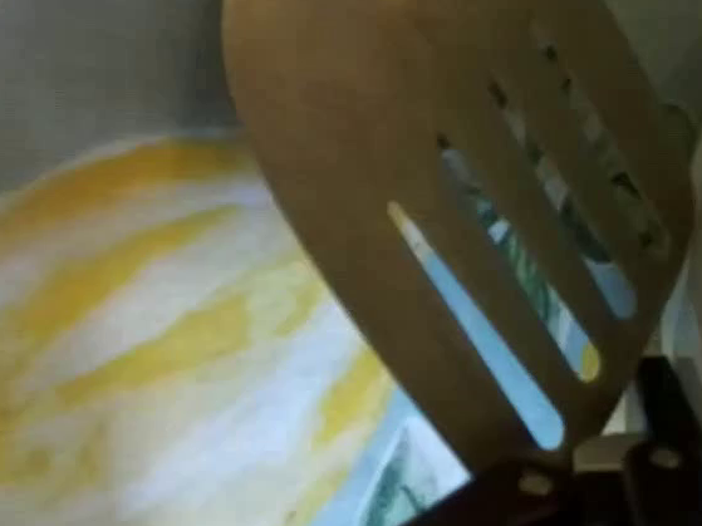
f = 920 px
The slotted spatula at (354, 87) is how far from point (334, 207)? Reply in plain English.
The distance of point (334, 207) from the slotted spatula at (354, 87) is about 1.7 cm.
Point (682, 460) is how far from point (62, 340)? Reply in plain English.
The distance of point (62, 340) from point (682, 460) is about 8.1 cm.
Point (65, 384) is how far from point (183, 316)? Reply in plain English.
The distance of point (183, 316) from point (65, 384) is about 1.7 cm.
